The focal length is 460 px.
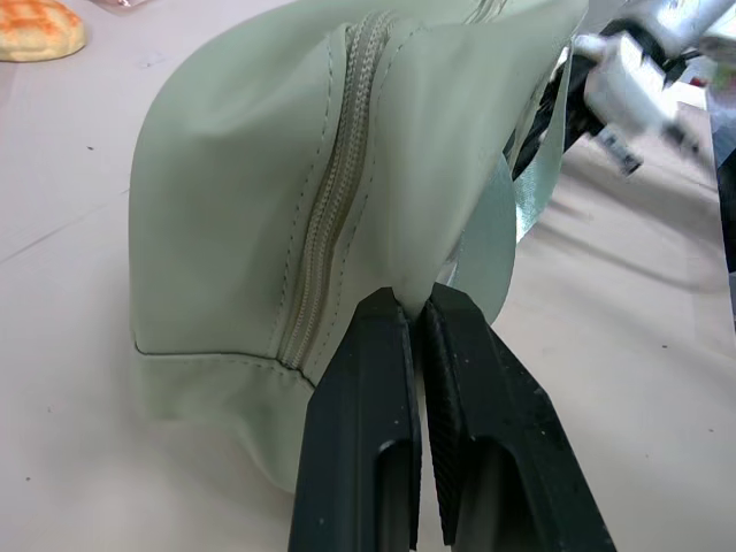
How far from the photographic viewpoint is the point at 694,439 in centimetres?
21.6

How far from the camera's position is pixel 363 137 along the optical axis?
94 millimetres

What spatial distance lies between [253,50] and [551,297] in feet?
0.73

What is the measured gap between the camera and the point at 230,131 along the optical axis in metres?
0.10

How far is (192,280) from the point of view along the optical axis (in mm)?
112

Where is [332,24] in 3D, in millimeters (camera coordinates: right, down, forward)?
(-9, -57, 102)

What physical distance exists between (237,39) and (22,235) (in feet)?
0.69

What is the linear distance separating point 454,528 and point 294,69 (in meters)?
0.09

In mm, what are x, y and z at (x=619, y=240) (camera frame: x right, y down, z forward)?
(177, -25, 323)

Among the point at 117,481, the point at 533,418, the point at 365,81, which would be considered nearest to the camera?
the point at 533,418

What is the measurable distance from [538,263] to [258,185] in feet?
0.75

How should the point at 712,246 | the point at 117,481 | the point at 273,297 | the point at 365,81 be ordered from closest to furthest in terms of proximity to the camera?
the point at 365,81 < the point at 273,297 < the point at 117,481 < the point at 712,246

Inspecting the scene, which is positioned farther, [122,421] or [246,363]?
[122,421]

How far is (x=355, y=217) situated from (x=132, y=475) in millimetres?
140

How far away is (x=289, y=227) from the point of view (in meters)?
0.11

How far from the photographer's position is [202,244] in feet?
0.35

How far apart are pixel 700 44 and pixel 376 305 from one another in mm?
344

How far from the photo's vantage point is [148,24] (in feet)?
1.49

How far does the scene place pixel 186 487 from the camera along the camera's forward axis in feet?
0.55

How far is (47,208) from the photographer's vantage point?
25.5cm

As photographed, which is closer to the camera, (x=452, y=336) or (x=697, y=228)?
(x=452, y=336)

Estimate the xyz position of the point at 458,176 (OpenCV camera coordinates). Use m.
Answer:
(0.017, -0.020, 0.089)

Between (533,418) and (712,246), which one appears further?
(712,246)
